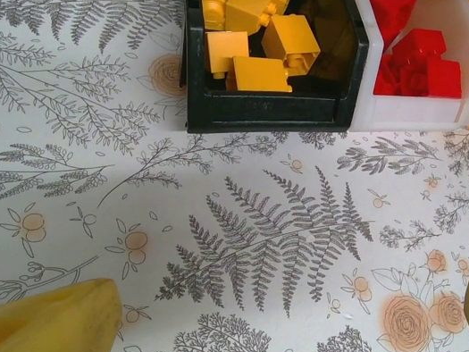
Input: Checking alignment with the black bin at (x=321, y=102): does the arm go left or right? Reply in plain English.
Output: Right, that's it.
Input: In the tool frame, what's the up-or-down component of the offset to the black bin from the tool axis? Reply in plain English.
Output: 0.4 cm up relative to the gripper axis.
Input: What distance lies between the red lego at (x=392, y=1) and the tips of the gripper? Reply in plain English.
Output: approx 30.8 cm
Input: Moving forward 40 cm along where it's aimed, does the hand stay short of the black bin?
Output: no
